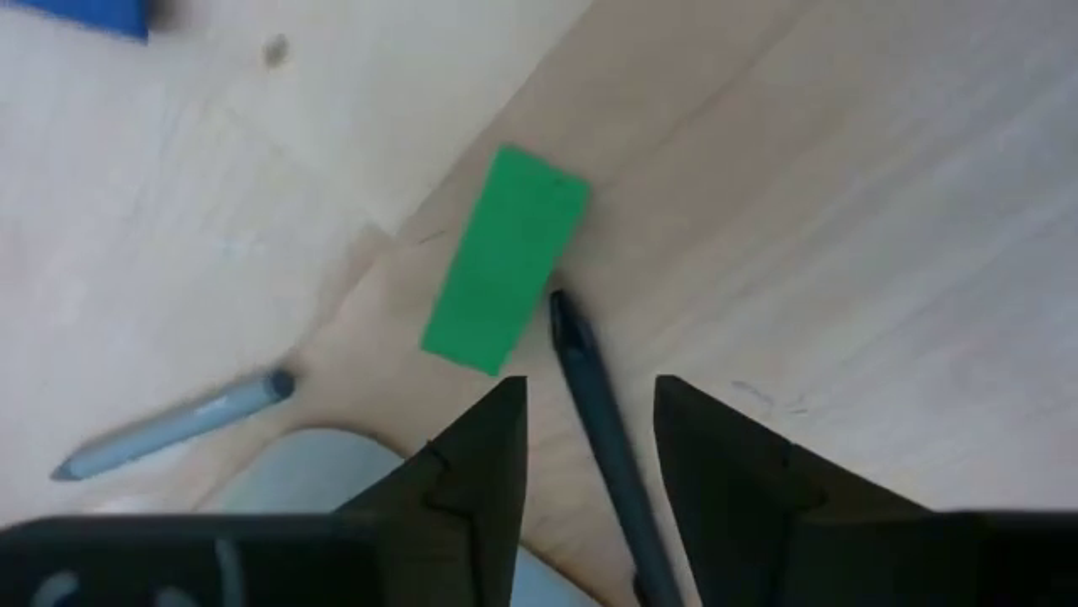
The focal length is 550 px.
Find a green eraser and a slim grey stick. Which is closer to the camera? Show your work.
Green eraser: pixel (529, 208), depth ≈ 10.7 cm
Slim grey stick: pixel (256, 395), depth ≈ 13.4 cm
Depths: 10.7 < 13.4
Closer to the camera: green eraser
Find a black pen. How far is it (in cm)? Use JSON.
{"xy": [570, 329], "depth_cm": 12.1}
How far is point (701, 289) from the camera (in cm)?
11.7
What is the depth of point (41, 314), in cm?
13.2
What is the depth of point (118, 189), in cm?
11.4
